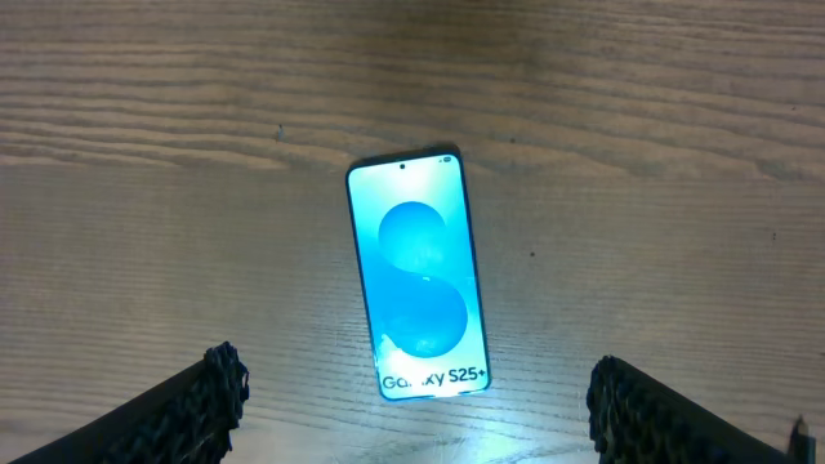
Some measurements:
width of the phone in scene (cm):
7
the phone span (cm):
16
